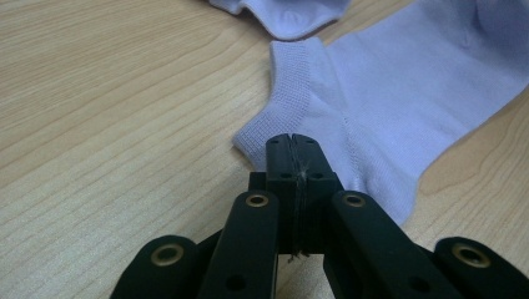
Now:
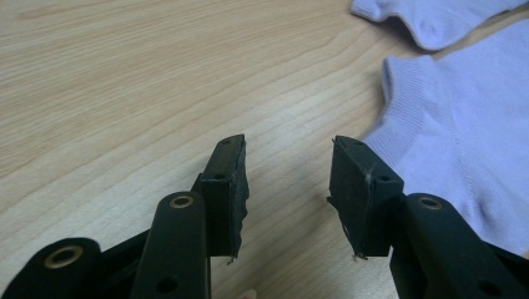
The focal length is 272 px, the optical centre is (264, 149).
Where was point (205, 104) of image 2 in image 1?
[61, 123]
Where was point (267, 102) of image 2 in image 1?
[135, 114]
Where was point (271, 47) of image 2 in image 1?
[146, 53]
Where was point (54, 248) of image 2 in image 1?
on the gripper
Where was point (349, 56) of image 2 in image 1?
[233, 54]
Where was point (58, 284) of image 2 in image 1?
on the gripper
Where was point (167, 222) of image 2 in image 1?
on the gripper
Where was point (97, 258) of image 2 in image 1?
on the gripper
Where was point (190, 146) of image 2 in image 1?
[36, 174]
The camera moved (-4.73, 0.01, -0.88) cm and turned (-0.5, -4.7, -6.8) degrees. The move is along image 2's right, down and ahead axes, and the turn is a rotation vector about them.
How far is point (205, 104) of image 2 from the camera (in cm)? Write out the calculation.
Same point in image 1: (61, 123)
Lens distortion: small
Without the rotation = (61, 123) rotated by (0.5, 4.7, 6.8) degrees = (98, 101)
Disparity in x = 98 − 205 = -107 px
Pixels from centre = 98 − 264 = -166 px
Depth = (focal length × move right − pixels from centre × move ahead) ÷ disparity = (272 × (-4.73) − (-166) × (-0.88)) ÷ (-107) = (-1286.56 − 146.08) ÷ (-107) = -1432.64 ÷ (-107) = 13.4 cm
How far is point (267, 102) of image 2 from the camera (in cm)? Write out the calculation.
Same point in image 1: (135, 114)
Lens distortion: small
Without the rotation = (135, 114) rotated by (0.5, 4.7, 6.8) degrees = (166, 100)
Disparity in x = 166 − 267 = -101 px
Pixels from centre = 166 − 264 = -98 px
Depth = (focal length × move right − pixels from centre × move ahead) ÷ disparity = (272 × (-4.73) − (-98) × (-0.88)) ÷ (-101) = (-1286.56 − 86.24) ÷ (-101) = -1372.8 ÷ (-101) = 13.6 cm
